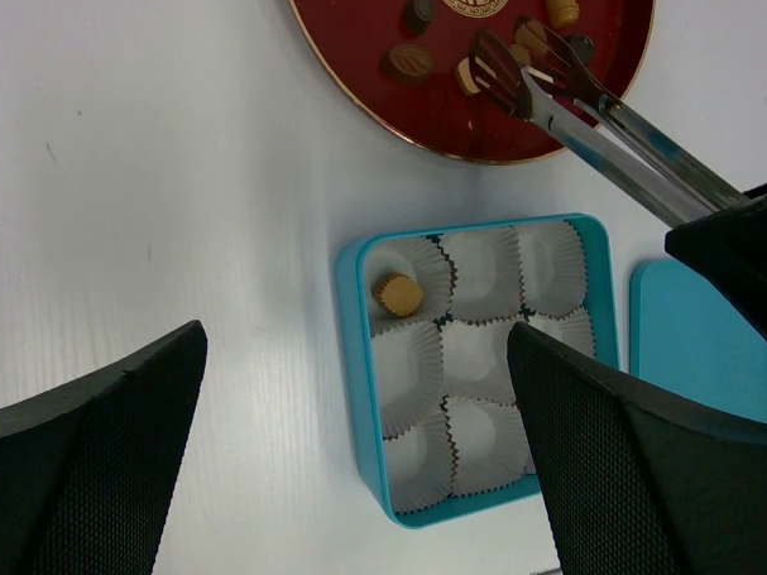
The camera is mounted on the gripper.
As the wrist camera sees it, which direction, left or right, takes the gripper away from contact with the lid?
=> left
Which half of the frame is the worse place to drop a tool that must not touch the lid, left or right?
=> right
